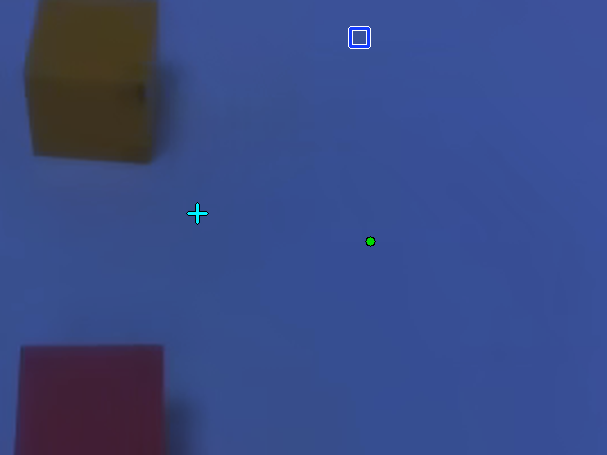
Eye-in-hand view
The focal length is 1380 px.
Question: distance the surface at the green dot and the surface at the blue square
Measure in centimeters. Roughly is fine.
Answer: 10cm

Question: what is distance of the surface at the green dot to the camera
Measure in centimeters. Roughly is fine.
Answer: 46cm

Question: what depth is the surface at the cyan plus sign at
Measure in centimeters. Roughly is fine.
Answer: 47cm

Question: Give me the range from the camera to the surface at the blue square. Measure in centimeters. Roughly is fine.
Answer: 53cm

